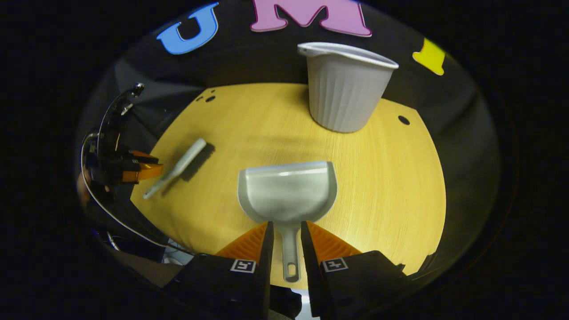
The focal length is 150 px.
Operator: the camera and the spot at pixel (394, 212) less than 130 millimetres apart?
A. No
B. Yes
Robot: A.
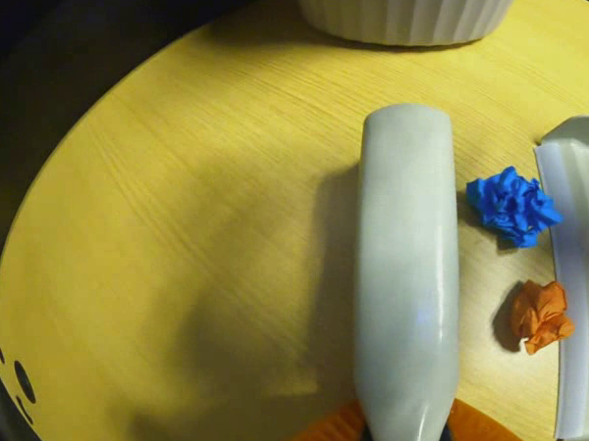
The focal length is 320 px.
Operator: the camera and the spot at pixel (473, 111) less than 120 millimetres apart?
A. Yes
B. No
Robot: B.
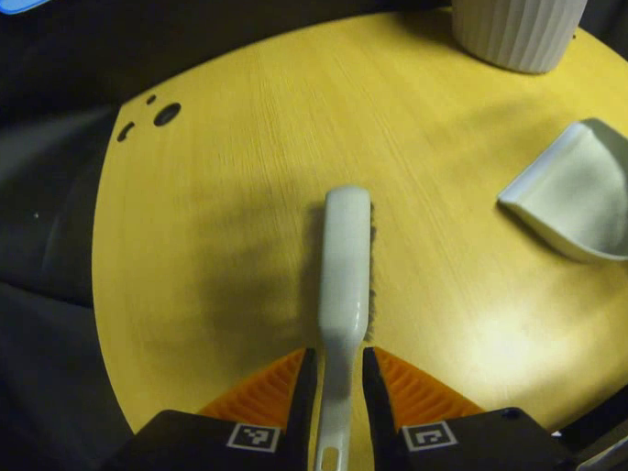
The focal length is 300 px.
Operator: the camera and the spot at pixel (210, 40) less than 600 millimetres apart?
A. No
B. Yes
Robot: B.
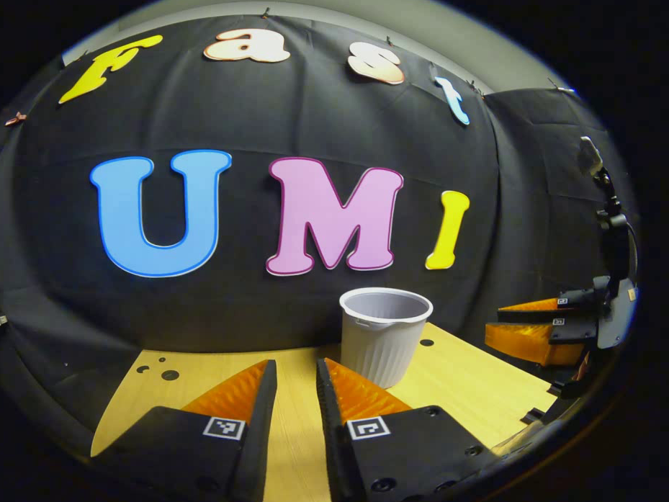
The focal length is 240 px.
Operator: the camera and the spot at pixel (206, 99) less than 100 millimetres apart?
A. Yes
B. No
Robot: B.
